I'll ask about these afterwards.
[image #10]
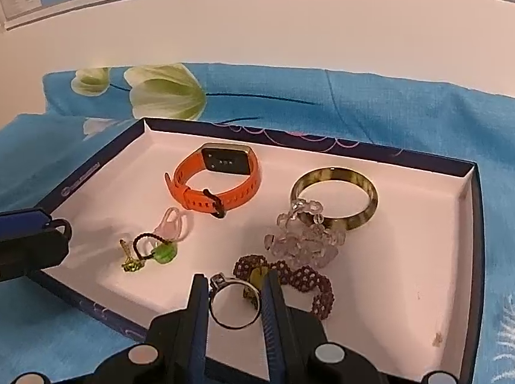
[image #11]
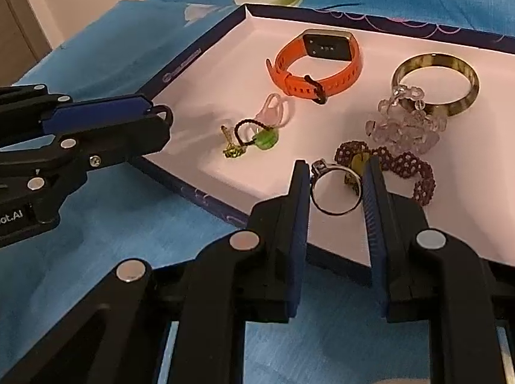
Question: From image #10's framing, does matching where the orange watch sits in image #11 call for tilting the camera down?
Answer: Yes

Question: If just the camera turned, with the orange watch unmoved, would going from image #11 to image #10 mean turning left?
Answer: No

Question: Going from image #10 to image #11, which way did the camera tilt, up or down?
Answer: Down

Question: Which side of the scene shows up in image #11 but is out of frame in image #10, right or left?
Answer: Left

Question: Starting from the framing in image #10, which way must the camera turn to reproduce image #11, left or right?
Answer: Left

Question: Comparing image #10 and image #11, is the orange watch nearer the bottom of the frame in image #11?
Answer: No

